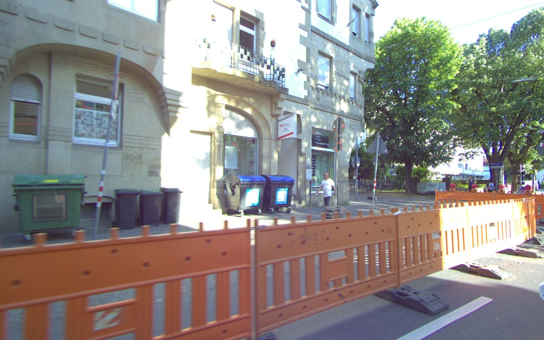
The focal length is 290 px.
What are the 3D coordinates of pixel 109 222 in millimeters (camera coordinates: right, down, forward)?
(-4695, 1468, 8339)

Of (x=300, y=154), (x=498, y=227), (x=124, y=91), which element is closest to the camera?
(x=498, y=227)

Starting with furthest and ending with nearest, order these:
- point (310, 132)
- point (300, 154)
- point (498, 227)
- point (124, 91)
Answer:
point (310, 132), point (300, 154), point (124, 91), point (498, 227)

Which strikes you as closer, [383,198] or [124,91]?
[124,91]

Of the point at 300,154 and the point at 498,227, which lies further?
the point at 300,154

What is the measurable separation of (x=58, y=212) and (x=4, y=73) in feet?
11.5

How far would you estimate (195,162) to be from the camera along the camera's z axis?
1058cm

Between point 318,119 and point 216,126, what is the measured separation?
19.4 ft

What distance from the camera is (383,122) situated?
24.7m

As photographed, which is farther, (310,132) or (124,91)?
(310,132)

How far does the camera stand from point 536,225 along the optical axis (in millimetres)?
8745

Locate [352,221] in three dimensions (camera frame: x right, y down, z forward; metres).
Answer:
(2.75, 1.68, 9.69)

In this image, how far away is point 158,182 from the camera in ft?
30.0

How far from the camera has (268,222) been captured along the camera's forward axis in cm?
900

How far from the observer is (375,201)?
17.2 metres

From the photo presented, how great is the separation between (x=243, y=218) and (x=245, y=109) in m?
4.38

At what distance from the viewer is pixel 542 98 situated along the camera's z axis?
2358cm

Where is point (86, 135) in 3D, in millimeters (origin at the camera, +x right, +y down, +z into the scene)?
(-5305, -961, 8277)

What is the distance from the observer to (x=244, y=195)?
10020mm

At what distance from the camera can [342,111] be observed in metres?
15.9

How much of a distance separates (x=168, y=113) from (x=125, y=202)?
9.48 ft

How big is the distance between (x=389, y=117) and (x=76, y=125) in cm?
2340

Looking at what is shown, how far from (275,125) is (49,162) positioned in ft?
26.0
